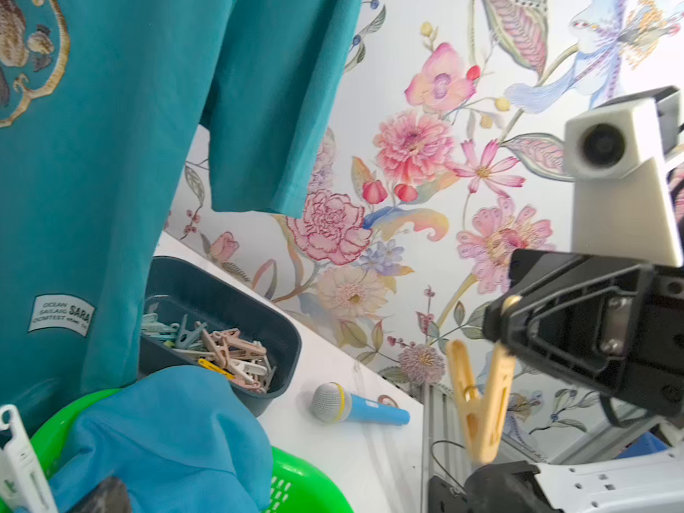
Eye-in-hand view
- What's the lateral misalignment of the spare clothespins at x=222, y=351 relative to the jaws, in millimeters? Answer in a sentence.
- The lateral offset of the spare clothespins at x=222, y=351 from the gripper fingertips is 118 millimetres left.
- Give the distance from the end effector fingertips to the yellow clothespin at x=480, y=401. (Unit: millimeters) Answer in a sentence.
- The straight-line distance between the gripper tips and the yellow clothespin at x=480, y=401 is 116 millimetres.
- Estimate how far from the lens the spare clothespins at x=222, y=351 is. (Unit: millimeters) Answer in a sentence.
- From the viewpoint of this photo, the spare clothespins at x=222, y=351 is 497 millimetres away.
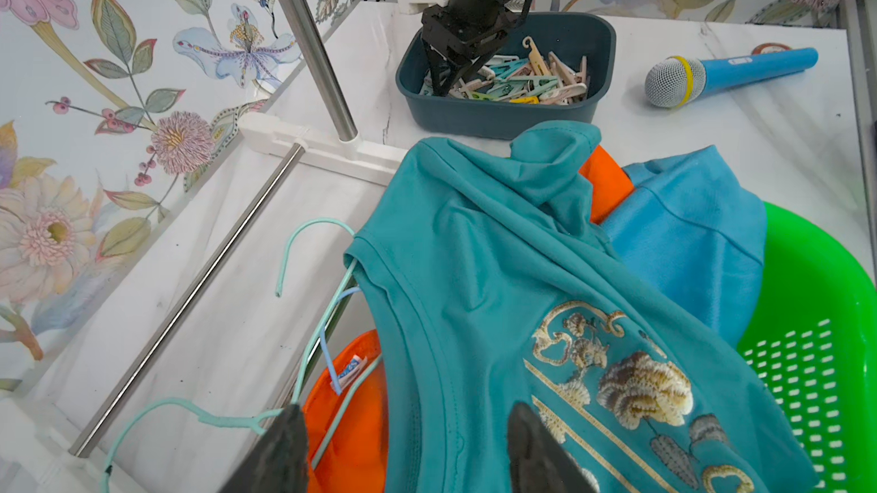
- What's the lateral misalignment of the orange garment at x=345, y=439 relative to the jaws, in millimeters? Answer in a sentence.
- The lateral offset of the orange garment at x=345, y=439 from the gripper fingertips is 36 millimetres left.
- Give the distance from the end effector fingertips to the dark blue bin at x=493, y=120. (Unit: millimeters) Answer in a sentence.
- The straight-line distance between the gripper tips and the dark blue bin at x=493, y=120 is 380 millimetres.
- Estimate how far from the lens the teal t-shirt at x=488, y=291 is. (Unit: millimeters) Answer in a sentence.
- From the viewpoint of this photo, the teal t-shirt at x=488, y=291 is 236 millimetres away.
